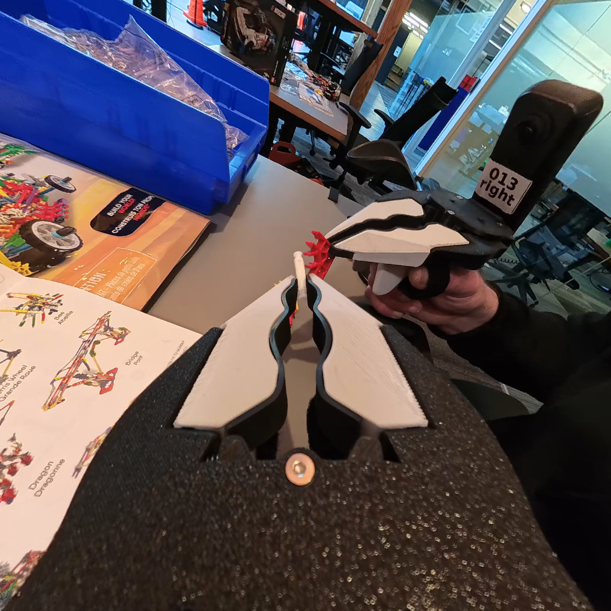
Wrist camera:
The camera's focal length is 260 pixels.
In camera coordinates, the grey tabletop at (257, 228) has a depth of 316 millimeters.
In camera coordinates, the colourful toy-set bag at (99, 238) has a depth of 208 millimeters.
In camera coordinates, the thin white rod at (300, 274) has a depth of 138 millimeters.
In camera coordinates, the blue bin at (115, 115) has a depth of 219 millimeters.
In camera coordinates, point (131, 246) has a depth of 208 millimeters.
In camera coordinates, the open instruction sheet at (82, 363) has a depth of 142 millimeters.
